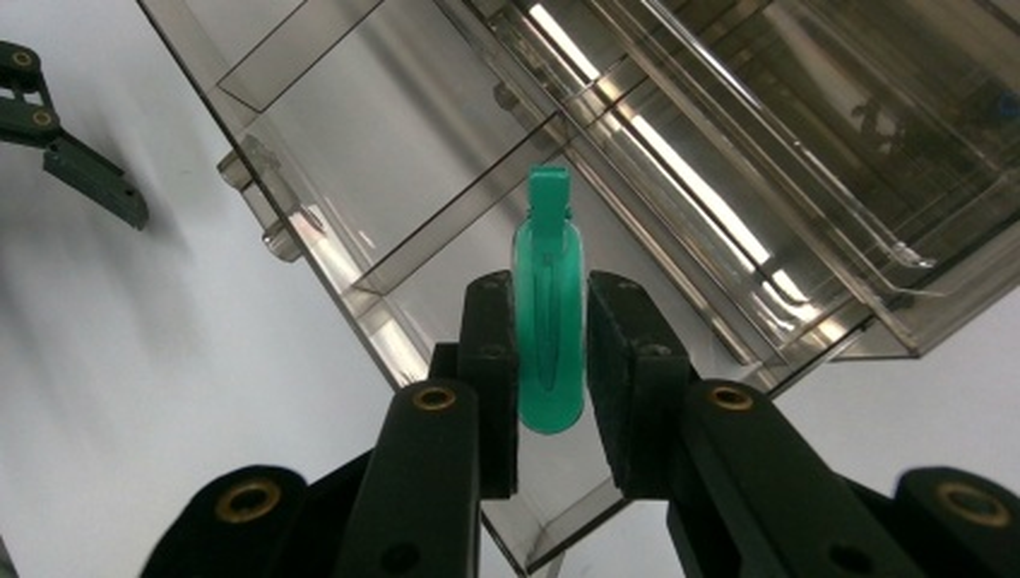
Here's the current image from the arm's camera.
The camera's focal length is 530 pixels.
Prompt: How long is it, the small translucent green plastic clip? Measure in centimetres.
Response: 4.9 cm

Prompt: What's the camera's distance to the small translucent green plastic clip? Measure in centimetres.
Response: 9.5 cm

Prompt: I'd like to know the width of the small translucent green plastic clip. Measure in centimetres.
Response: 1.2 cm

